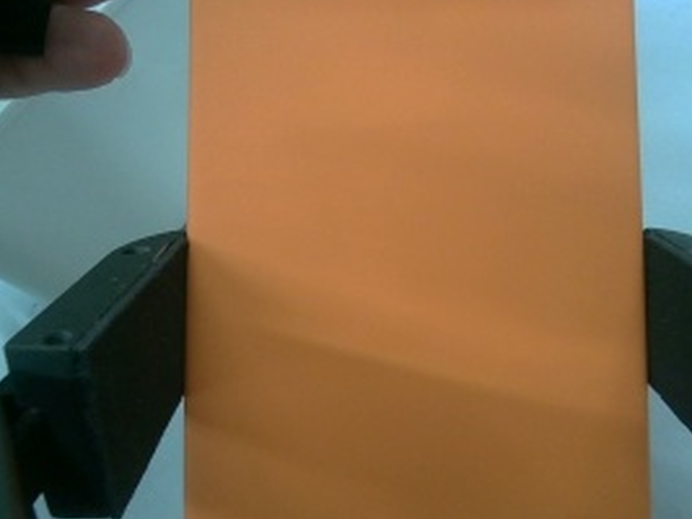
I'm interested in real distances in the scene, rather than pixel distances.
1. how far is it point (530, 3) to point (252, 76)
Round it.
5 cm.
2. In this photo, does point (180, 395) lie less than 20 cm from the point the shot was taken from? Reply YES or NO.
YES.
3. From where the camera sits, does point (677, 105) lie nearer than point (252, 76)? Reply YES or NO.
NO.
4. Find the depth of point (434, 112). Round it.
9 cm.
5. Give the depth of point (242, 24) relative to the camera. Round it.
10 cm.
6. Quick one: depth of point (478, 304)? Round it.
9 cm.
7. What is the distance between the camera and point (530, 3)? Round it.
9 cm.
